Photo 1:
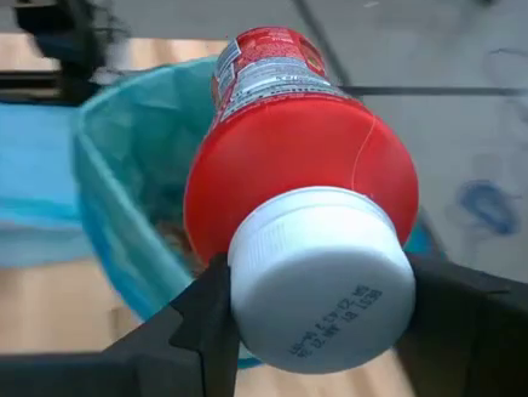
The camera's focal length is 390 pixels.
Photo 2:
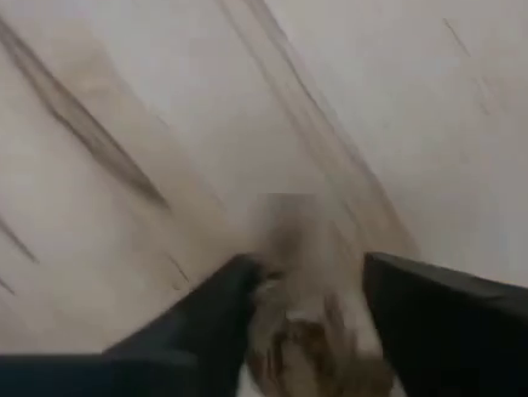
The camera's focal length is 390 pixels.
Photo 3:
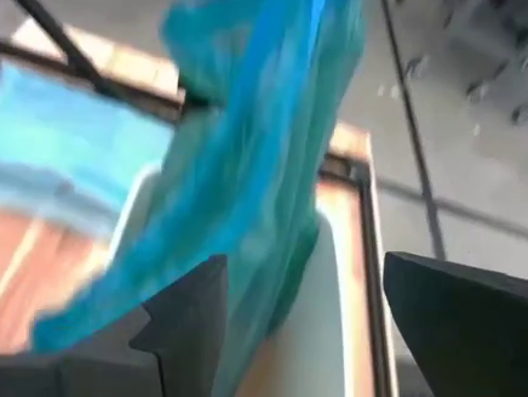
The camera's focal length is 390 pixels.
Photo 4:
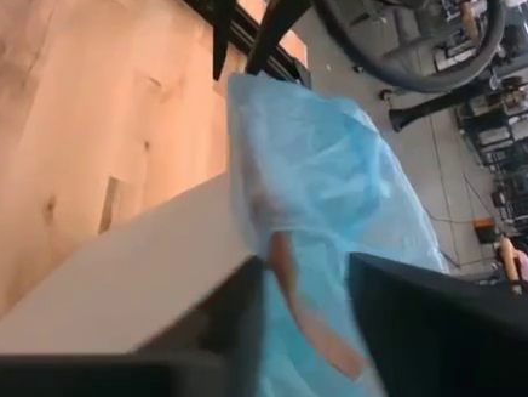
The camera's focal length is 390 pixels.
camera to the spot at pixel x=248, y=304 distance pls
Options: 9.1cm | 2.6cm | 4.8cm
9.1cm
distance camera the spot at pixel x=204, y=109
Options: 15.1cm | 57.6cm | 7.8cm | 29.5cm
57.6cm
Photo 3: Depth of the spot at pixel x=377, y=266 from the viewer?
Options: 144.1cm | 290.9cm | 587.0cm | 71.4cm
71.4cm
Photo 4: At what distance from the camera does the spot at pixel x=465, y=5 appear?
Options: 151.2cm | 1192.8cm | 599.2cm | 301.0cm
301.0cm
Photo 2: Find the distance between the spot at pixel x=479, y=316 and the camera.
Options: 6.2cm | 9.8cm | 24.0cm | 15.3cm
6.2cm
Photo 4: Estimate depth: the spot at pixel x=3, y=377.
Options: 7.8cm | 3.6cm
3.6cm
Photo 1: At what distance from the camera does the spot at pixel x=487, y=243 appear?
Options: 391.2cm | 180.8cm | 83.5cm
180.8cm
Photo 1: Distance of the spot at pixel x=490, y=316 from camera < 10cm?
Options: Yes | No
Yes
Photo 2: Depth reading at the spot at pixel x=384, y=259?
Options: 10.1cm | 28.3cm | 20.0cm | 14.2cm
10.1cm
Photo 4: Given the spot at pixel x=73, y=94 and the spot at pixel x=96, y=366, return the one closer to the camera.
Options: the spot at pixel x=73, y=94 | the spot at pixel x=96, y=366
the spot at pixel x=96, y=366
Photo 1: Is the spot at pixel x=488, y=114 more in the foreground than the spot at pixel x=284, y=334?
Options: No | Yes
No
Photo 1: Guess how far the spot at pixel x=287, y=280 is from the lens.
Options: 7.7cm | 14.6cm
7.7cm
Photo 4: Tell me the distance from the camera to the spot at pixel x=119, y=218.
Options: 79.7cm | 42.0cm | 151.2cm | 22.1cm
42.0cm
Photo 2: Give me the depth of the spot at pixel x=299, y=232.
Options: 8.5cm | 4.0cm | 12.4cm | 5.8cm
12.4cm
